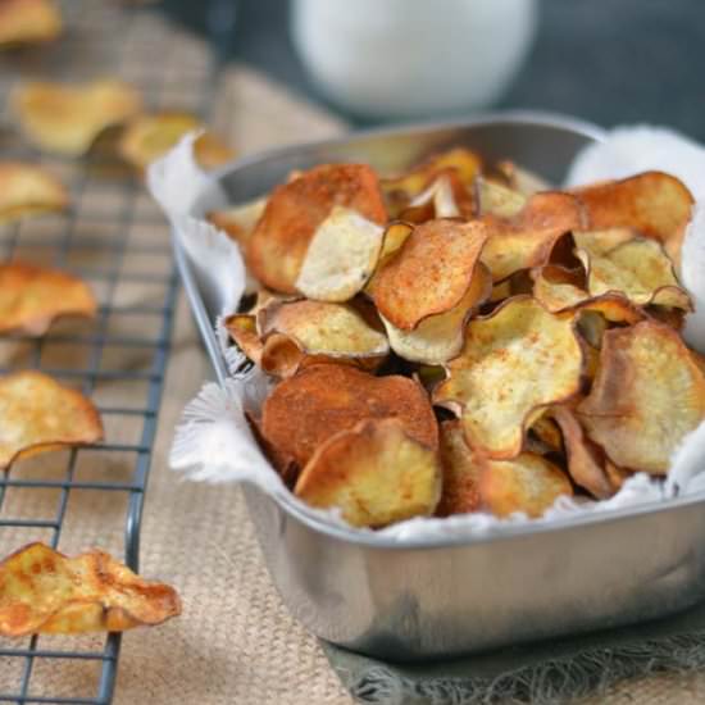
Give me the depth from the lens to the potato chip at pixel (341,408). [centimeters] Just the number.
60.5

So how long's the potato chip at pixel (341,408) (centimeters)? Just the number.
4.8

